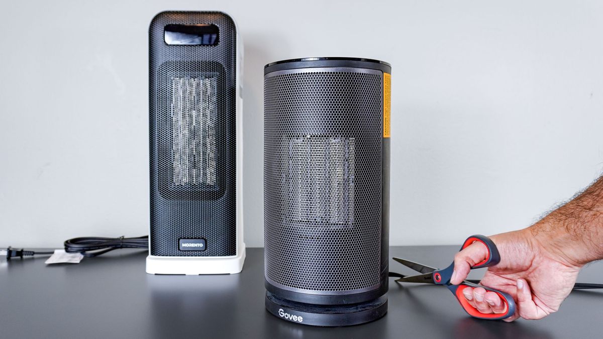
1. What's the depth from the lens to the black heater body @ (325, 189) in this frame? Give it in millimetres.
778
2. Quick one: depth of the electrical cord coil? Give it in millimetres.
1060
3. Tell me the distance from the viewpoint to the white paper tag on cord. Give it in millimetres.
1037
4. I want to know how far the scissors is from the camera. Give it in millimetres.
833
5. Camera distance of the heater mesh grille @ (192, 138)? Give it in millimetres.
964
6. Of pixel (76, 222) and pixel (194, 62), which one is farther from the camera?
pixel (76, 222)
